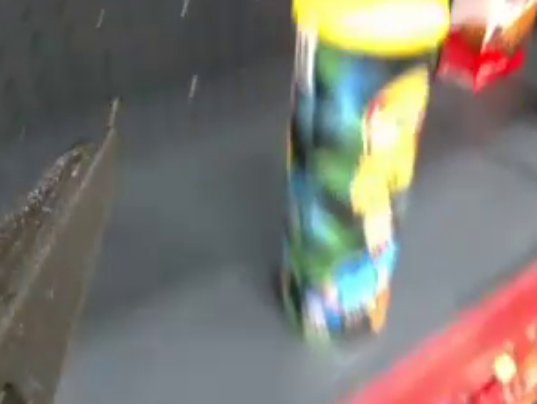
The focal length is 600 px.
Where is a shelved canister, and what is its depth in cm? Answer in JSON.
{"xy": [371, 15], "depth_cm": 22.3}
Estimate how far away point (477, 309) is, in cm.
38.8
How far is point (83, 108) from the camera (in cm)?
42.5
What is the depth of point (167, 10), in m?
0.434
